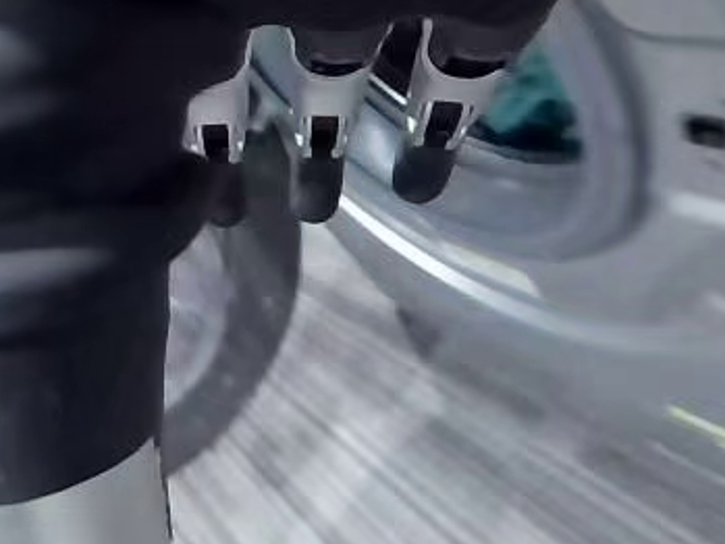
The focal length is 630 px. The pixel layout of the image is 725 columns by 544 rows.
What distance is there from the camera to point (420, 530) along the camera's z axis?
70.5cm

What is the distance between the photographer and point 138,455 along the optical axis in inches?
2.54

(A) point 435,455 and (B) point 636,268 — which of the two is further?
(A) point 435,455

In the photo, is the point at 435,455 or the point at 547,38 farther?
the point at 435,455

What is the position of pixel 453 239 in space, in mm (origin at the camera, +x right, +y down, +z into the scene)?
(68, -23, 519)

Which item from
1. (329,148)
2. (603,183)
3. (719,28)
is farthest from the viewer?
(603,183)

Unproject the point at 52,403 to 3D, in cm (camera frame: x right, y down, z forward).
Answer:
(-2.9, 1.2, 5.4)

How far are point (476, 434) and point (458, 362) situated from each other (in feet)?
0.334

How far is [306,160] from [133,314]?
0.361 ft

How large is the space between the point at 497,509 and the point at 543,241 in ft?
1.236

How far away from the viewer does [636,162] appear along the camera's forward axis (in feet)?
0.961

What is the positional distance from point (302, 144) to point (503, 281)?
0.372 metres

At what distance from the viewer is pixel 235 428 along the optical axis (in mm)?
932

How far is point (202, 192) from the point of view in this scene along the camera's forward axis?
0.209 feet

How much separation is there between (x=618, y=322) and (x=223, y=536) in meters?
0.617

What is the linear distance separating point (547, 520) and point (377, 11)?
0.668 m

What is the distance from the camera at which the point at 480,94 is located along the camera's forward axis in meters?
0.139

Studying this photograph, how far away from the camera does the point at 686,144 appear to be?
0.266 metres

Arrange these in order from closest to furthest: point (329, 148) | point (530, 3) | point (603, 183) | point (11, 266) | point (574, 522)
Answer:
point (11, 266) < point (530, 3) < point (329, 148) < point (603, 183) < point (574, 522)

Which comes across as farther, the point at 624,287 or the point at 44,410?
the point at 624,287

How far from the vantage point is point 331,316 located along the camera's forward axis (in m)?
0.963

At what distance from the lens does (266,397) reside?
93.9 centimetres

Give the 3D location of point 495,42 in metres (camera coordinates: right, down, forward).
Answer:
(0.020, -0.035, 0.109)
